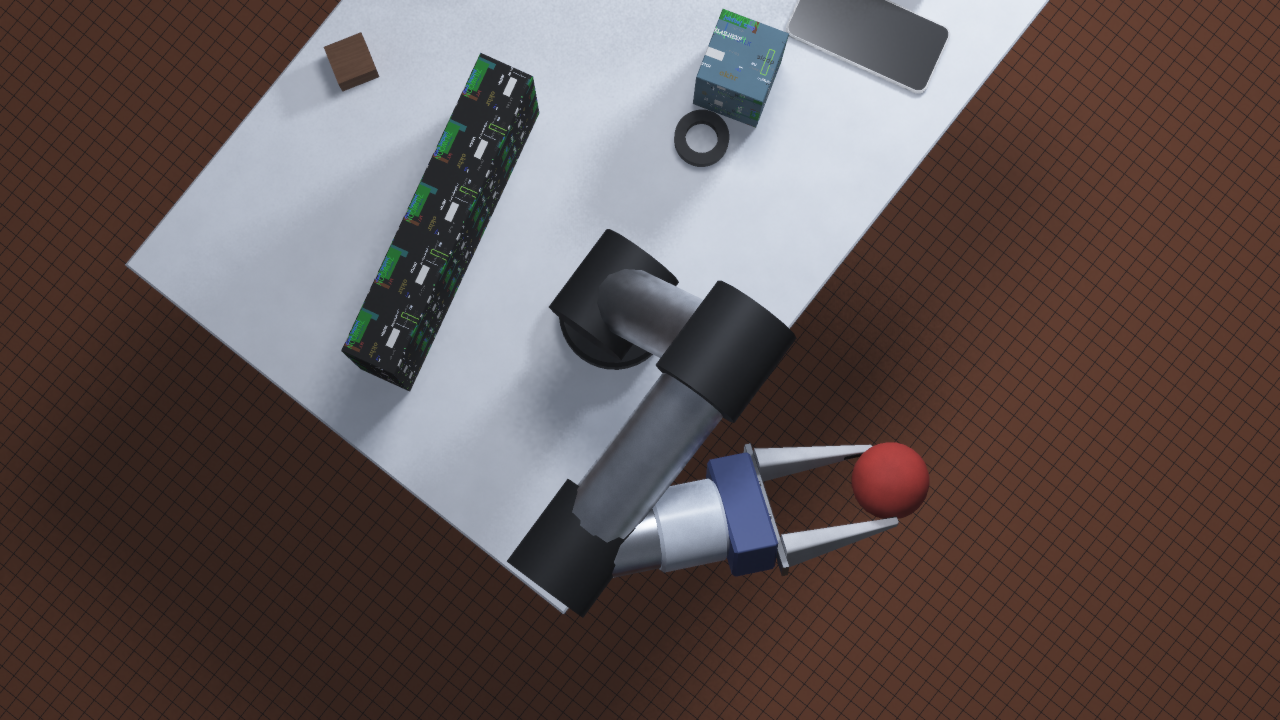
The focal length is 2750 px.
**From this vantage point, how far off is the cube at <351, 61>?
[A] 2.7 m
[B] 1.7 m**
A

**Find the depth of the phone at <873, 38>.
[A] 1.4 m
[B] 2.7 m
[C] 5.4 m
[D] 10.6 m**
B

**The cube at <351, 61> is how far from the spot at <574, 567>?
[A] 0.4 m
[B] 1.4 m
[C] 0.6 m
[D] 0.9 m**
C

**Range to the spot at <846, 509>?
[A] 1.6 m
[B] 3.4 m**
B

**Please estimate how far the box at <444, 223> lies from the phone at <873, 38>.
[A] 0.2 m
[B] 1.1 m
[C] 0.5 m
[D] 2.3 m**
C

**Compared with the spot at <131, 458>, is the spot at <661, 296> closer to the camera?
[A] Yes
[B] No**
A

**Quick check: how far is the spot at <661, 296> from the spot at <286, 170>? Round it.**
0.5 m

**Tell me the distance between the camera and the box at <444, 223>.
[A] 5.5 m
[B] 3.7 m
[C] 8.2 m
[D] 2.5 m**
D

